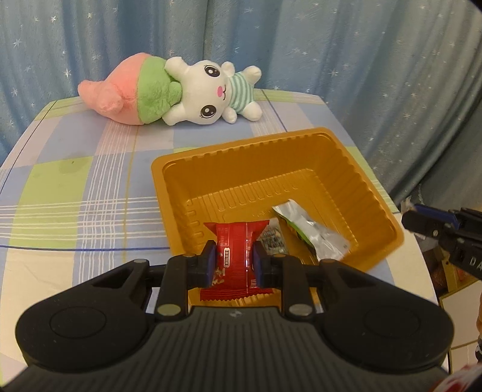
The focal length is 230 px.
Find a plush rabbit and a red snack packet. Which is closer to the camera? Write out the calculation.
Plush rabbit: pixel (208, 93), depth ~ 36.3 cm
Red snack packet: pixel (236, 259), depth ~ 14.1 cm
Comparison: 14.1 < 36.3
Closer: red snack packet
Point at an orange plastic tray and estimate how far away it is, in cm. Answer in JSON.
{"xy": [355, 181], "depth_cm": 29.3}
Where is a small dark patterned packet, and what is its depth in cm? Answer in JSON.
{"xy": [273, 240], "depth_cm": 25.9}
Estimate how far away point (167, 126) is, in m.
0.405
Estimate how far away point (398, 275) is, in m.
0.263
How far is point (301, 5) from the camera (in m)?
0.410
